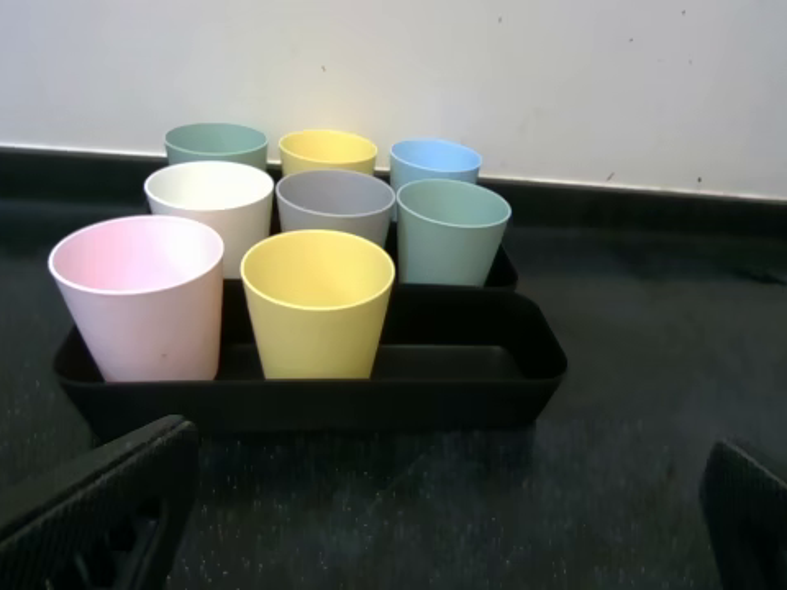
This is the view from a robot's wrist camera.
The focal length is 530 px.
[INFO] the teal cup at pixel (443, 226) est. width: 67 mm.
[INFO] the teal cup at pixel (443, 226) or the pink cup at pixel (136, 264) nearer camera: The pink cup.
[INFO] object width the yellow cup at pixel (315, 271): 64 mm.
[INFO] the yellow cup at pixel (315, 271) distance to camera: 298 mm.
